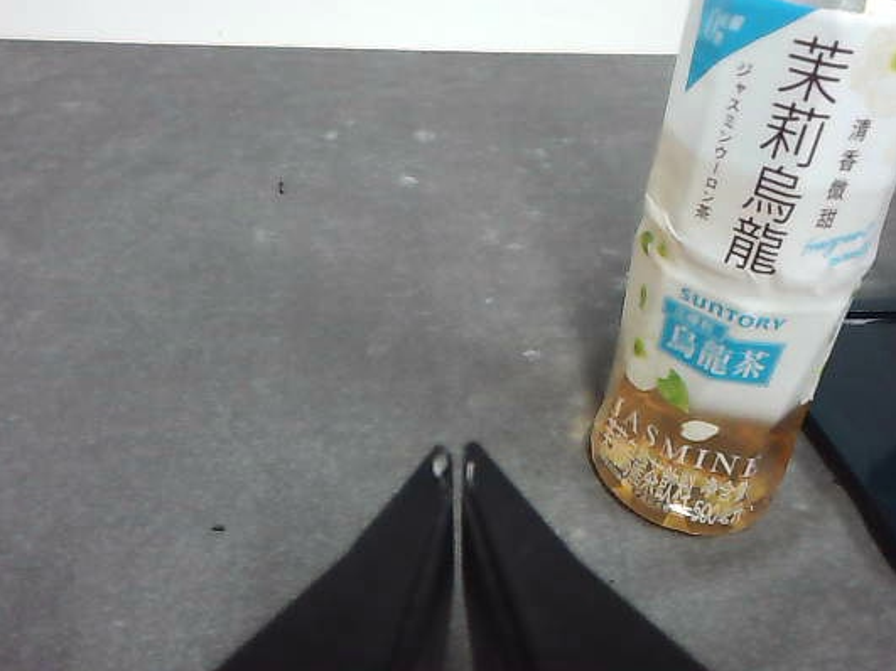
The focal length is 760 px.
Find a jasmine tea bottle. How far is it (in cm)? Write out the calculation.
Location: (758, 216)
Endpoints: (657, 150), (880, 232)
Size in the image = sqrt((880 - 657)^2 + (232 - 150)^2) = 238 px
True size: about 6.1 cm
Depth = focal length * true size / size in the image = 760 * 6.1 / 238 = 19.5 cm
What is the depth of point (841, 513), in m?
0.271
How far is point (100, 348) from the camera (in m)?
0.320
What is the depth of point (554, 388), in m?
0.317
